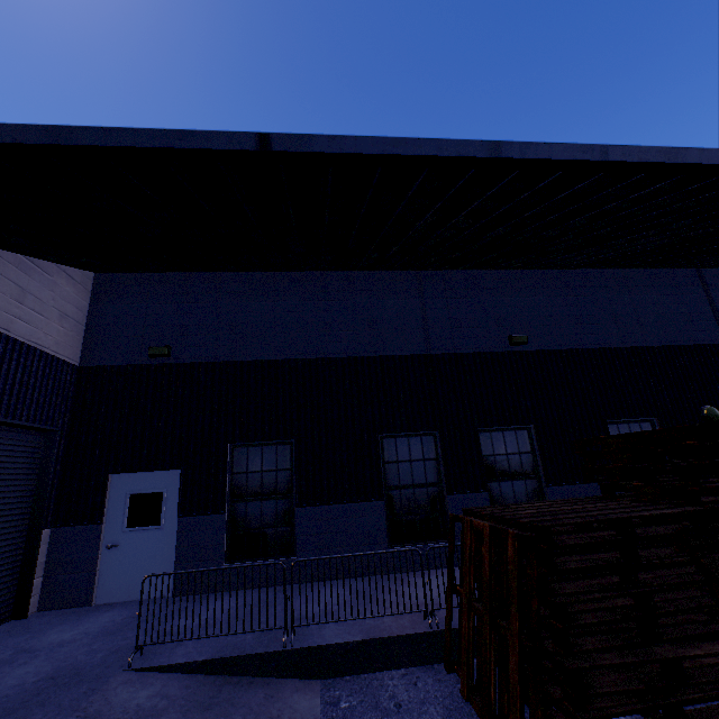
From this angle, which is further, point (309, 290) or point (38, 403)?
point (309, 290)

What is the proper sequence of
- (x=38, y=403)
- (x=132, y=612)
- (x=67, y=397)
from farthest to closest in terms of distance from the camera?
(x=67, y=397) > (x=38, y=403) > (x=132, y=612)

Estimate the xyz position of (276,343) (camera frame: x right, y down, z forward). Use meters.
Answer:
(-2.10, -0.41, 9.16)

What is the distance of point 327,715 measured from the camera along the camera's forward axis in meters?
4.00

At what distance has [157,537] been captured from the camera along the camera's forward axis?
7.67 meters

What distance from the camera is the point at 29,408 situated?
23.0ft

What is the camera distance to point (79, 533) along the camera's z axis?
748 centimetres

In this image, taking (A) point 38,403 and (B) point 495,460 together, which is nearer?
(A) point 38,403

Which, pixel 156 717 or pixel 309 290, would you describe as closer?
pixel 156 717

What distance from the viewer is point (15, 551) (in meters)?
6.79

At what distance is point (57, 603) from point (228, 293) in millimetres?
7388

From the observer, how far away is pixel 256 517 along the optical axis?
8.03 m

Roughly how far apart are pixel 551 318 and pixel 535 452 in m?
3.81

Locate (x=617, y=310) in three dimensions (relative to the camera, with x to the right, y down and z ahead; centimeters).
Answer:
(751, -142, 1048)

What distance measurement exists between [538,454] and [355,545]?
4.99 m

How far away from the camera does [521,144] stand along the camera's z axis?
11.8 feet

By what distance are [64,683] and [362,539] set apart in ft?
16.8

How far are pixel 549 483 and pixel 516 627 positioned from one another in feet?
20.8

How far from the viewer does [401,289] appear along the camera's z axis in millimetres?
9984

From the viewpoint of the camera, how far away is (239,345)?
9.04m

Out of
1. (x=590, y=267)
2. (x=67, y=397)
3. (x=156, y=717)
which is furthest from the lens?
(x=590, y=267)

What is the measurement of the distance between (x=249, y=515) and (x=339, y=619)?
3651 millimetres

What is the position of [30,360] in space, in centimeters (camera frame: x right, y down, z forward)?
(-648, 1, 709)
